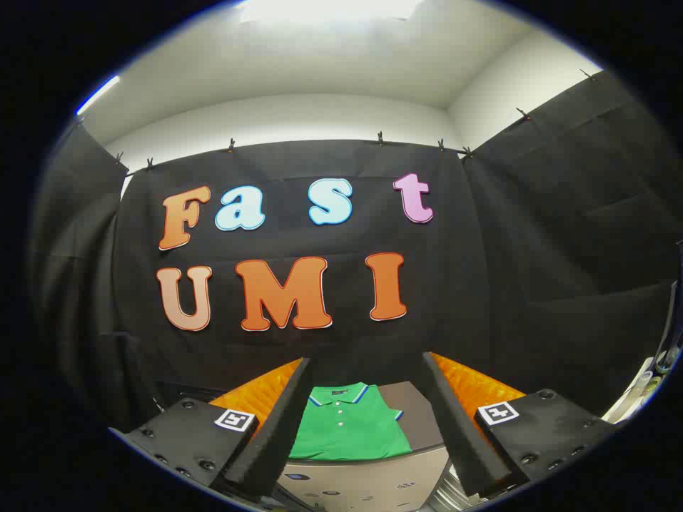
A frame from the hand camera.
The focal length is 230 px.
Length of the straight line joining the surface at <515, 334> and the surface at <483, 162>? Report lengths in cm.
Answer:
123.6cm
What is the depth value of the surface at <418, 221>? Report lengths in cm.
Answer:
116.9cm
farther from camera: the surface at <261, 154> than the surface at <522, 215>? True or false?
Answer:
true
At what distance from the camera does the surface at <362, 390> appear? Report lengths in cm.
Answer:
52.0cm
